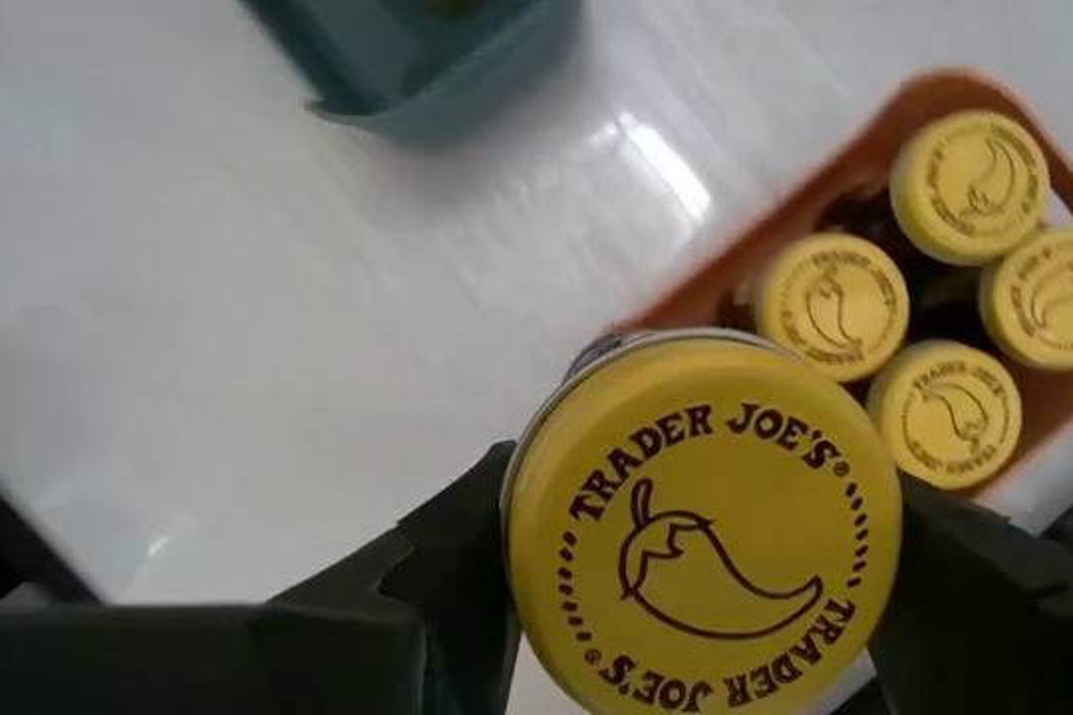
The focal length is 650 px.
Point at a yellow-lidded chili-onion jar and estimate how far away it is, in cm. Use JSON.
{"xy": [704, 493], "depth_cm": 7.6}
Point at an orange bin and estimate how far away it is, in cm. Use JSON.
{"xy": [938, 92], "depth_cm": 25.1}
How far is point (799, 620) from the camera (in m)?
0.080
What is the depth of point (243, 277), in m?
0.326
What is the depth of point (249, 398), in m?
0.327
